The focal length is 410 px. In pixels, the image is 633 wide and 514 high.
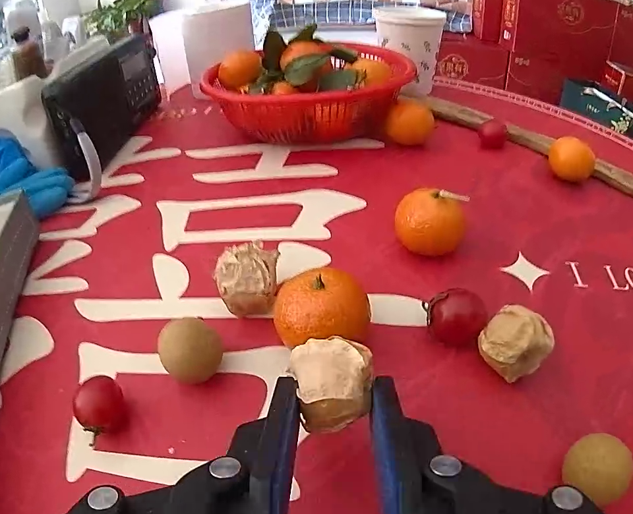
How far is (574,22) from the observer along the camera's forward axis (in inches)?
38.52

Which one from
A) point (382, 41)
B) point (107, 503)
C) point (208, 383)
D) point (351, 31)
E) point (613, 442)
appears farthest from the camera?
point (351, 31)

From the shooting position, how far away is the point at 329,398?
10.5 cm

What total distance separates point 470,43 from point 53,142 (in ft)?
4.31

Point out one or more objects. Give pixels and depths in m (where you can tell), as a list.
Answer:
- papery husk fruit [331, 381]: 0.107 m
- stem [450, 196]
- big mandarin [321, 306]: 0.143 m
- cherry tomato [97, 402]: 0.128 m
- yellowish longan [597, 467]: 0.094 m
- brown longan [188, 350]: 0.142 m

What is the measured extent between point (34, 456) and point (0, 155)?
0.818ft

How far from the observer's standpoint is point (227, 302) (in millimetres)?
168

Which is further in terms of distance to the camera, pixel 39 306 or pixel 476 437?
pixel 39 306

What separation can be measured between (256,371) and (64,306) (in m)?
0.12

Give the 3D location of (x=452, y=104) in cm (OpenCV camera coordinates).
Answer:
(11.8, -13.8, 32.8)

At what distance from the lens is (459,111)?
319 mm

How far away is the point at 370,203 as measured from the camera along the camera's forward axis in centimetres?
23.4

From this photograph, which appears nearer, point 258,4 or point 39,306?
point 39,306

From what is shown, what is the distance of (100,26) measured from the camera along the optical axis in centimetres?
145.2

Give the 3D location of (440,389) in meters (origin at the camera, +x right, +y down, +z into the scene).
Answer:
(0.048, 0.050, 0.145)

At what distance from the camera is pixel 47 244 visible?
232mm

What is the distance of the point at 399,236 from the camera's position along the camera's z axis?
0.640 feet

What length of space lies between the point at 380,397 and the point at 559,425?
85 mm
